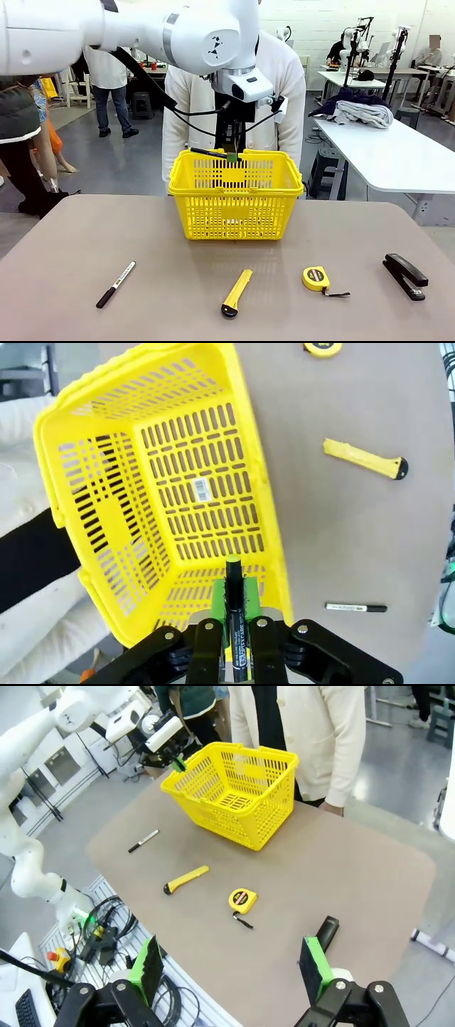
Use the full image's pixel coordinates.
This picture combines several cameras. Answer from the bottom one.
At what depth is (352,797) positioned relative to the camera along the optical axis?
76.55 inches

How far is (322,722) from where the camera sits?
0.653 m

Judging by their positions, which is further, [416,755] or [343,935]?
[416,755]

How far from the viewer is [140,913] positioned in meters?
0.721

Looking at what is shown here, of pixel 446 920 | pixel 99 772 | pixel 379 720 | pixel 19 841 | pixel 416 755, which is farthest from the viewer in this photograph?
pixel 99 772

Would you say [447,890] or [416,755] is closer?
[447,890]

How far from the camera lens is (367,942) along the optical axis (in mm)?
482

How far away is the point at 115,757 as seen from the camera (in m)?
3.970

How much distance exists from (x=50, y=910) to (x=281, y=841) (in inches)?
106.37

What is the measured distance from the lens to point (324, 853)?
2.126ft

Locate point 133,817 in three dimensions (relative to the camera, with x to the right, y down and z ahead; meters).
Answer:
(-0.405, -0.194, 1.046)

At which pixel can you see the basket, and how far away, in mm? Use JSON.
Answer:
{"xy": [231, 792], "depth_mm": 909}

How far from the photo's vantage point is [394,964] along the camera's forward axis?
1.414ft

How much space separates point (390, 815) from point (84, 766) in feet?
14.701

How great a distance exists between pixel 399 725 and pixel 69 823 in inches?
187.21

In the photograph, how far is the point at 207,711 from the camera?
1999 mm

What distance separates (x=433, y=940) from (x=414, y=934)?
126 mm

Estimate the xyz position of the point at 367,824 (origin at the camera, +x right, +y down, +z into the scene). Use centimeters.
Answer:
(104.6, -28.1, 173.6)
